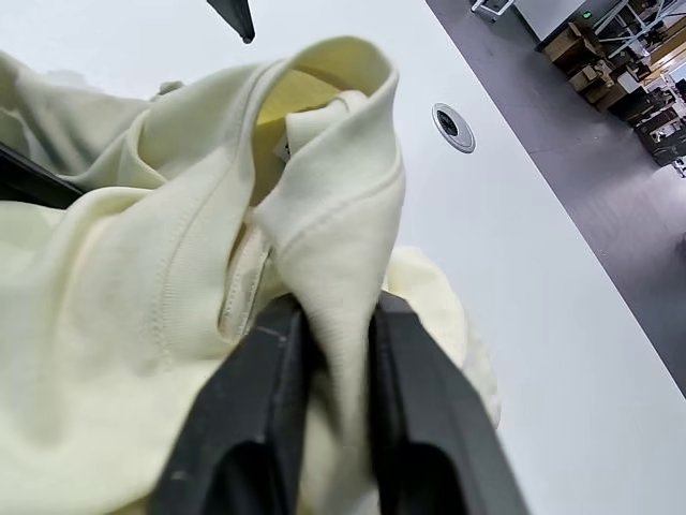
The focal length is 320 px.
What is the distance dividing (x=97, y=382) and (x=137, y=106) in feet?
0.382

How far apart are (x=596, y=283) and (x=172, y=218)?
42.0 centimetres

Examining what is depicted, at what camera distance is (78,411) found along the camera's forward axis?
0.085 metres

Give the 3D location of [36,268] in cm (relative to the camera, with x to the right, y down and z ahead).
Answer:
(-8.4, -0.2, 8.9)

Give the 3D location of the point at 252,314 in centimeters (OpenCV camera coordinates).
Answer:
(-2.7, 1.2, 9.8)

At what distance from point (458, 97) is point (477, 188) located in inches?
5.05

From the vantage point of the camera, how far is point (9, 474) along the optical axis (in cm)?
7.5

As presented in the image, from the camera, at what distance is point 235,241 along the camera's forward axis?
99 mm

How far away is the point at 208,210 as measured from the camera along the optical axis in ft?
0.305

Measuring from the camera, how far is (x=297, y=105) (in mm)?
99

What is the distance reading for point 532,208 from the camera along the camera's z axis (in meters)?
0.345

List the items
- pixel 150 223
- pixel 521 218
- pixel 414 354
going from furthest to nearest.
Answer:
pixel 521 218 > pixel 150 223 > pixel 414 354

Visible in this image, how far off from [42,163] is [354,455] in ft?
0.513

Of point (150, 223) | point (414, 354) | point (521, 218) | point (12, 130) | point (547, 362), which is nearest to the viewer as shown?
point (414, 354)

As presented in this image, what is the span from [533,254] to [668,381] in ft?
0.777

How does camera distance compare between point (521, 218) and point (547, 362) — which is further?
point (521, 218)

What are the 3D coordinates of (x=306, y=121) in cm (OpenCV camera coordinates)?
(-1.0, -4.1, 8.6)

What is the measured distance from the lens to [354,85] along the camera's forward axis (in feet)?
0.308

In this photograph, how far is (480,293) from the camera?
23.7 centimetres

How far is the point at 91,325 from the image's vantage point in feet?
0.292

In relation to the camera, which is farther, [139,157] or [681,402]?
[681,402]

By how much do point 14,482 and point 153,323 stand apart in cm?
4.8

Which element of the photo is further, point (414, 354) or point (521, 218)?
point (521, 218)
